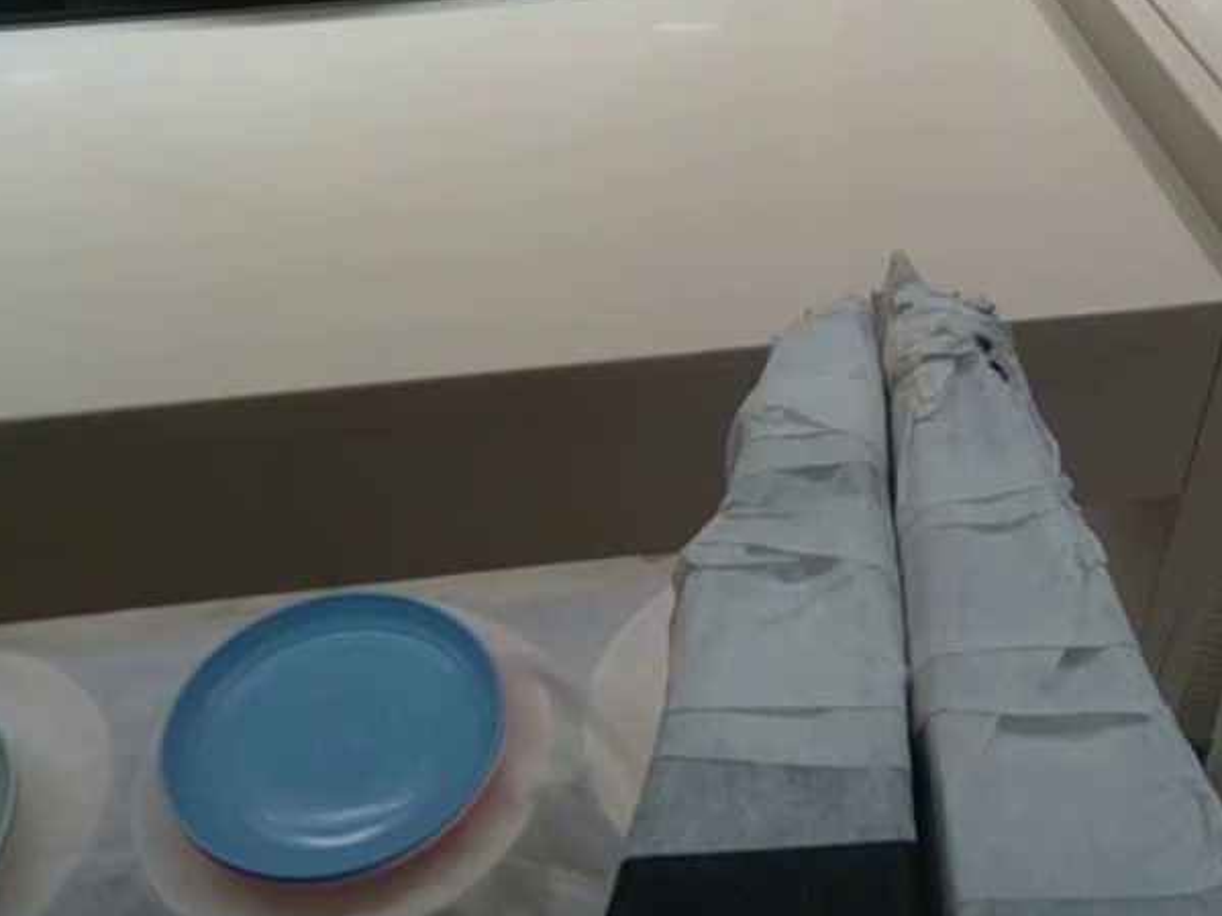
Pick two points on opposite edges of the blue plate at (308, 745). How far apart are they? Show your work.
Real size: about 19.0 cm
Edges: (167, 793), (498, 683)
Size in the image = sqrt((498 - 167)^2 + (793 - 683)^2) = 349 px
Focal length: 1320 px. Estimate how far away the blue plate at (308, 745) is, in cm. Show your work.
Depth = focal length * real size / size in the image = 1320 * 19.0 / 349 = 71.9 cm
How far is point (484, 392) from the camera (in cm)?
40.4
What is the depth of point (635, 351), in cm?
40.6
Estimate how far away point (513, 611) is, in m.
0.86
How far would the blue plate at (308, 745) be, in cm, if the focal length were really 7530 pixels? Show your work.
Depth = focal length * real size / size in the image = 7530 * 19.0 / 349 = 409.9 cm
